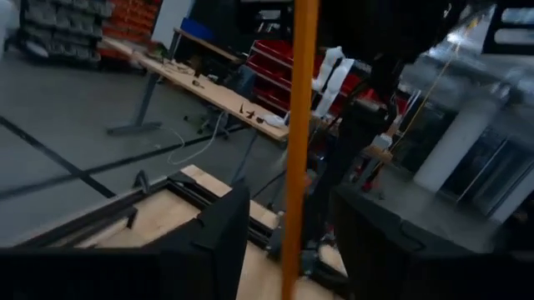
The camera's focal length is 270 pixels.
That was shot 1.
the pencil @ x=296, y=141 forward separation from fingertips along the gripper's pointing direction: 1.4cm.
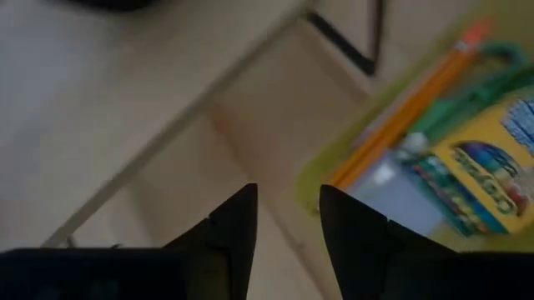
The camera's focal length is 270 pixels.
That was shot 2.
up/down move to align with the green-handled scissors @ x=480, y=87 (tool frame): Up: 3.1cm.
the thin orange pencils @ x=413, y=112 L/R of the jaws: Right.
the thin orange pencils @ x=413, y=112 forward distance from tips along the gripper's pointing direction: 12.7cm.
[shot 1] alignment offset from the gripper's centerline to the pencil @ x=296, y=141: Right: 0.2cm and up: 2.0cm.
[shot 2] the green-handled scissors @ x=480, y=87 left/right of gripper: Right.
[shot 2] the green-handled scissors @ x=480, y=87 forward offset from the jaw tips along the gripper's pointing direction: 12.1cm.
